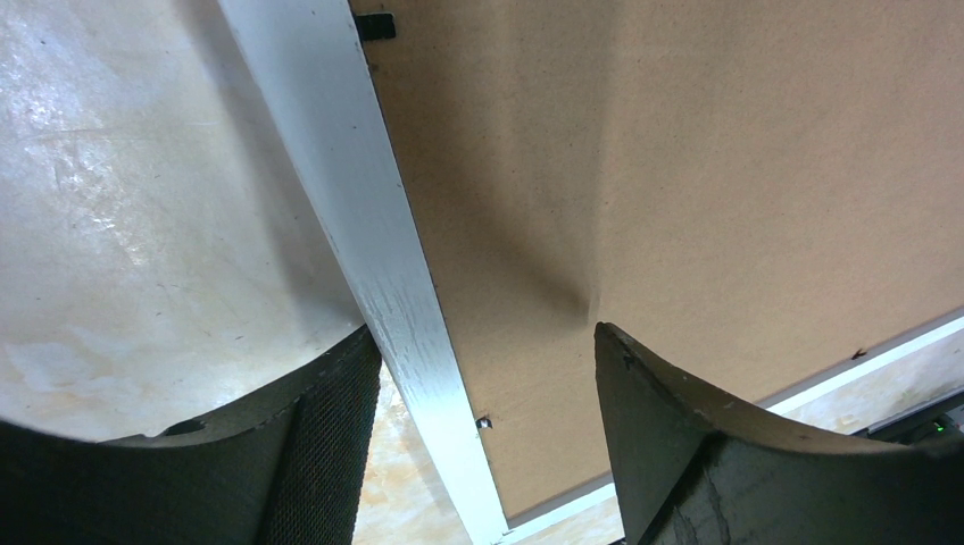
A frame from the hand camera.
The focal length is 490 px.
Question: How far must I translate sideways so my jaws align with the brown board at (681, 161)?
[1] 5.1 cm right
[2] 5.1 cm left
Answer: 1

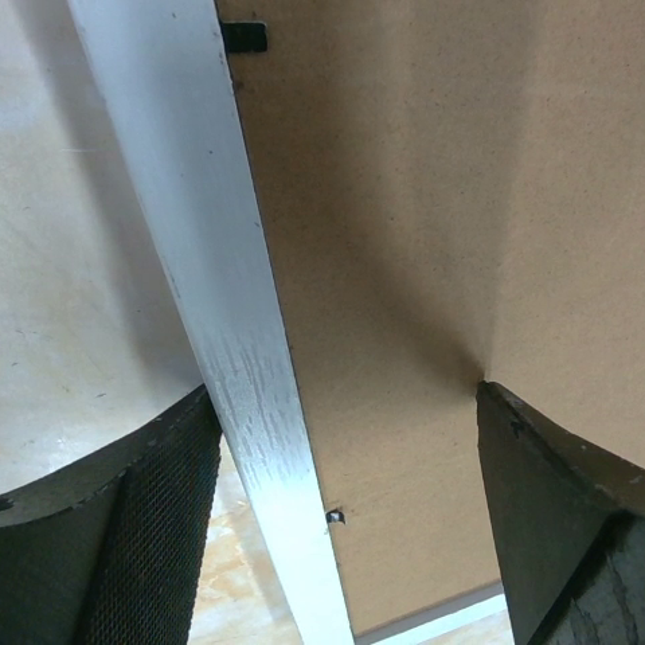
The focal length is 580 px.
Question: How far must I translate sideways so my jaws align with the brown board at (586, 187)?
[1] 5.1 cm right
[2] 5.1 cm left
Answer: 1

